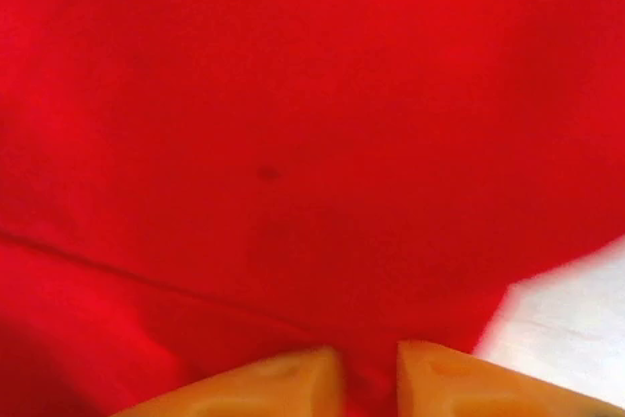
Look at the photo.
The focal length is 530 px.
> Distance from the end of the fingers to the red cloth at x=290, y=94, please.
Roughly 1.9 inches.
